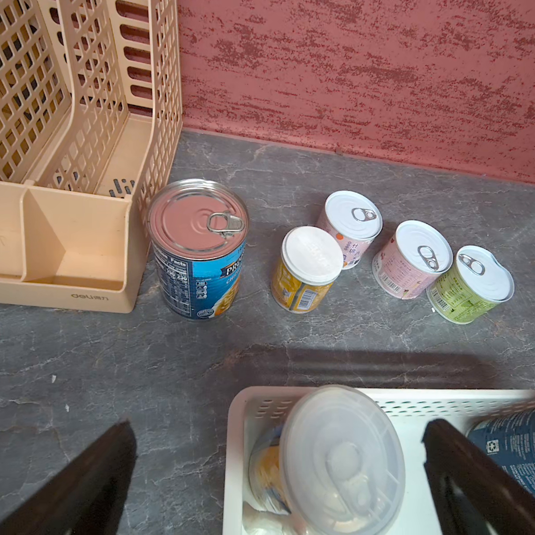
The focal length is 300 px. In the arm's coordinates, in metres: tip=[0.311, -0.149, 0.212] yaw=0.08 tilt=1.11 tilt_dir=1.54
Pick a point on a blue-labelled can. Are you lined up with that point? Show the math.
Blue-labelled can: pixel (527, 441)
Where the gripper would land, going straight down: (237, 466)
Gap right in the image ≈ 0.231 m
Gap up in the image ≈ 0.019 m
Image right, in the arm's axes = (cos(yaw), sin(yaw)) = (cos(0.08), sin(0.08)) = (0.997, 0.080)
Image up, in the arm's axes = (-sin(yaw), cos(yaw)) = (-0.080, 0.997)
Move = gap right × image right + gap up × image up = 0.231 × (0.997, 0.080) + 0.019 × (-0.080, 0.997) = (0.229, 0.037) m
Goal = tip + move = (0.311, -0.149) + (0.229, 0.037) = (0.540, -0.112) m
Distance to move = √(0.229² + 0.037²) = 0.232 m
Lined up (within 0.02 m)? 0.232 ≥ 0.02, so no
